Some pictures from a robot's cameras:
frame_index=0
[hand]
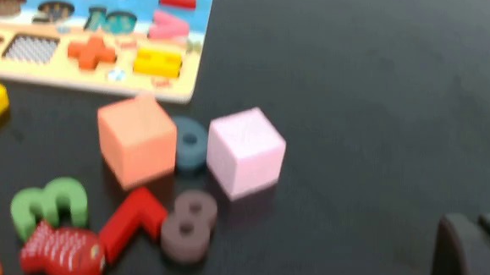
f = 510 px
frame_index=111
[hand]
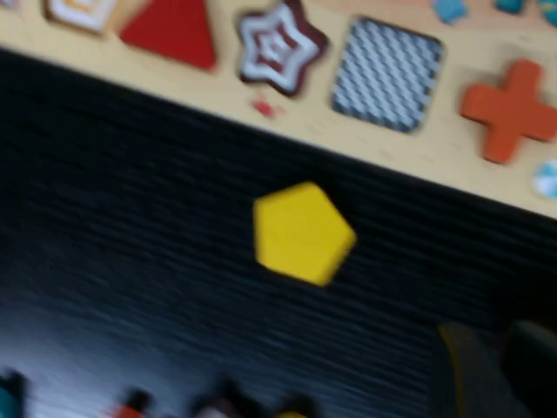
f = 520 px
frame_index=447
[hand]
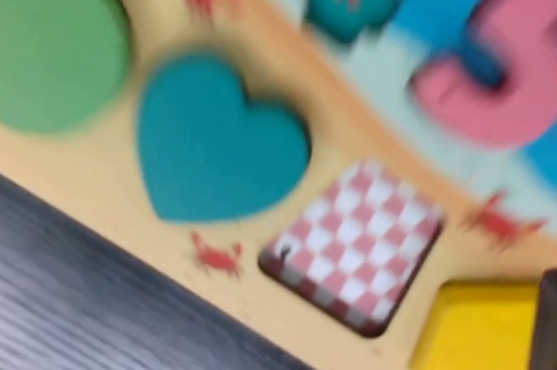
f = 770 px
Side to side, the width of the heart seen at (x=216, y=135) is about 1.4 inches.
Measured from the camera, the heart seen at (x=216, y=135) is 6.5 inches away.
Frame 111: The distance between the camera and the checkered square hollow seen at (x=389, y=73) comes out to 7.4 inches.
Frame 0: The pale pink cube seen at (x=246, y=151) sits 11.9 inches from the camera.
